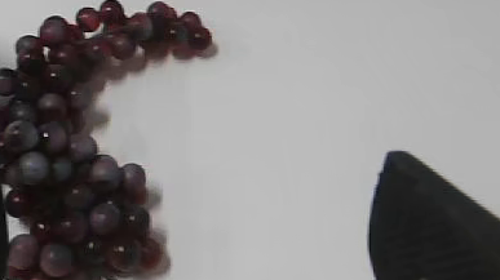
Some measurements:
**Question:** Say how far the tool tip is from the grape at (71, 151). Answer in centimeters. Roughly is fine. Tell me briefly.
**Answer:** 25 cm from the fingertips.

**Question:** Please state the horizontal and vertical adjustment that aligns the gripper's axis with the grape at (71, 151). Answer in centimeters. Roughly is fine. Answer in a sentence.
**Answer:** Go 6 cm left and 11 cm down.

